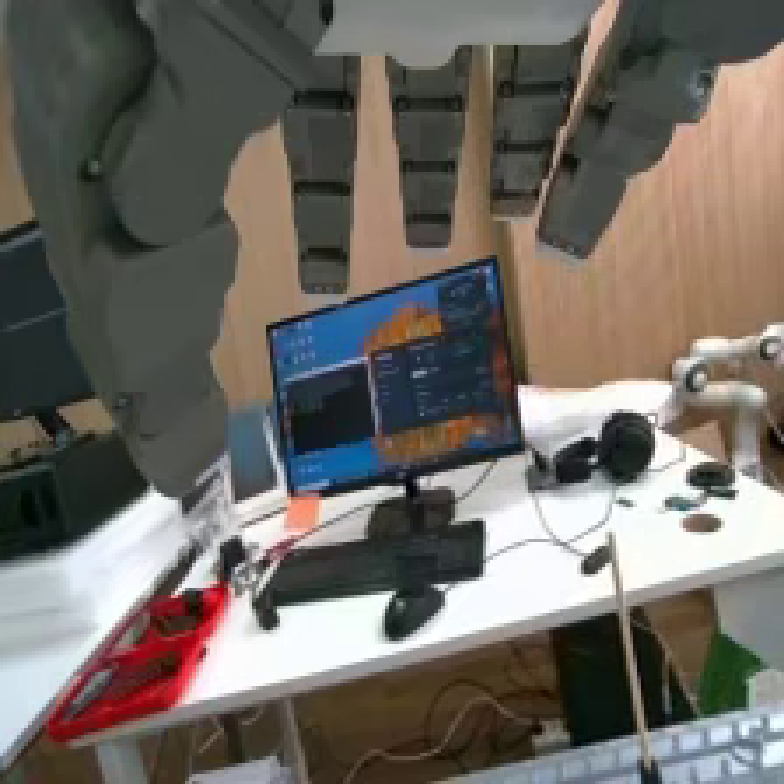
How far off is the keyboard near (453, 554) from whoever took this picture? 87.7 cm
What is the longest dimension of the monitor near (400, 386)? 52.9 cm
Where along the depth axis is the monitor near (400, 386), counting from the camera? 106.4 cm
